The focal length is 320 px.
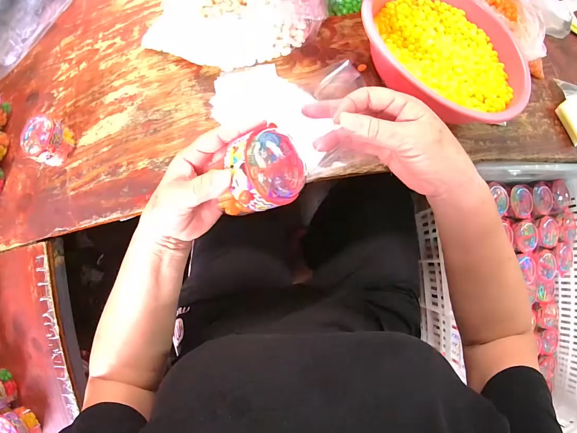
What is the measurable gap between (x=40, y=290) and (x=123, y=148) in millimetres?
254

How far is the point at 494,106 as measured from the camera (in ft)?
1.142

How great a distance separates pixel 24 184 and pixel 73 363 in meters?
0.308

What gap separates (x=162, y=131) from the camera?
41.5 centimetres

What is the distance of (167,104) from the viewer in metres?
0.422

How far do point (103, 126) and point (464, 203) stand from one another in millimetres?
479

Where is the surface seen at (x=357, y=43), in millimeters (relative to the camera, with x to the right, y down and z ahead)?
(109, -270, 442)

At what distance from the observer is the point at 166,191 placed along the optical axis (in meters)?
0.269

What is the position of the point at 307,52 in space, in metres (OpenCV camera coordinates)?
(0.030, -0.246, 0.439)

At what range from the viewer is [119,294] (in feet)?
0.990

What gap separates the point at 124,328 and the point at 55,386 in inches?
9.93

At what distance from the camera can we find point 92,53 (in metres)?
0.439

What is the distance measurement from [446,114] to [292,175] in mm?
216

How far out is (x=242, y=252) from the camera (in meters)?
0.559

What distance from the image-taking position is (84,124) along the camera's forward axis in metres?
0.418

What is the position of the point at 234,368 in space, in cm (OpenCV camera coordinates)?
(-4.6, 13.3, 25.6)

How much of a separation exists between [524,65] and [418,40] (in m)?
0.170

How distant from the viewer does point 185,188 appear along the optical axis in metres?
0.256
